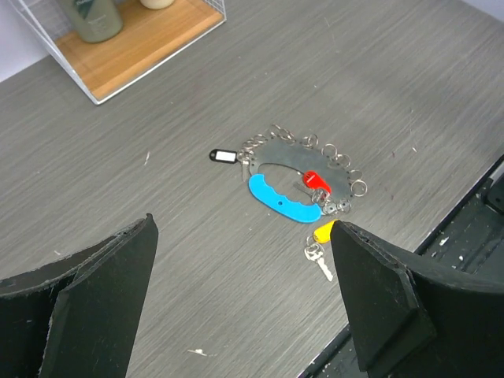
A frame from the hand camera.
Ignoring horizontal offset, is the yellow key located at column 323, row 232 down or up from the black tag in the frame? Down.
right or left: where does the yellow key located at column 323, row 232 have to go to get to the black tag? Left.
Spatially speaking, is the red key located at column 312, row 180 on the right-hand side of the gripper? Yes.
